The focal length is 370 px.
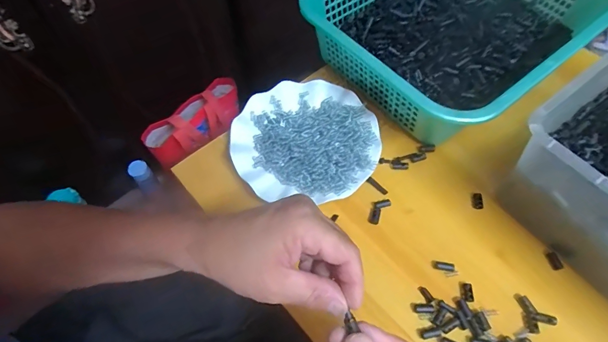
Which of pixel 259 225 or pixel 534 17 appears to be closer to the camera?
pixel 259 225

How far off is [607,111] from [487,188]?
16.7cm

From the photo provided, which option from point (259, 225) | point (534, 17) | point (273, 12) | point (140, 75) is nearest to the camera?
point (259, 225)

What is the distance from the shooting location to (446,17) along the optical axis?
1.736ft

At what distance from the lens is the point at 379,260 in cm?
40.8

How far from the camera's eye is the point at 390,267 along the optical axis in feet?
1.327

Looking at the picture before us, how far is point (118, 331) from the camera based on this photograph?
0.408 metres

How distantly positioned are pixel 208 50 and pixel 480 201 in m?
0.688

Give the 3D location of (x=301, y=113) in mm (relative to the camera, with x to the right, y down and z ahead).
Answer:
(-4, -78, 500)

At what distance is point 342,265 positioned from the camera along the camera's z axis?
265mm

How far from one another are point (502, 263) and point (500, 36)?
31.1 cm

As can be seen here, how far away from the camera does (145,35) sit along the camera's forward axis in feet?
2.380

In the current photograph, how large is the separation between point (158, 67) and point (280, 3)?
0.319 meters

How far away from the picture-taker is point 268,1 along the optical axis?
0.856 meters

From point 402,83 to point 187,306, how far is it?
364 millimetres

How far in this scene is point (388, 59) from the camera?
49.4 centimetres

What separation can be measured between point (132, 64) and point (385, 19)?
0.534 metres

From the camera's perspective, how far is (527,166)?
374 mm

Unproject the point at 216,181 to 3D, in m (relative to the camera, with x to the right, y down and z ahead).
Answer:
(-0.114, 0.014, 0.481)

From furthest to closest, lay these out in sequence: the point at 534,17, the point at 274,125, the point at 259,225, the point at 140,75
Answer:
the point at 140,75 > the point at 534,17 > the point at 274,125 > the point at 259,225

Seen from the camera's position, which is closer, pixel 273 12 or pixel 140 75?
pixel 140 75

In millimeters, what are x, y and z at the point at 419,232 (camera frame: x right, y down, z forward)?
(133, 71, 425)
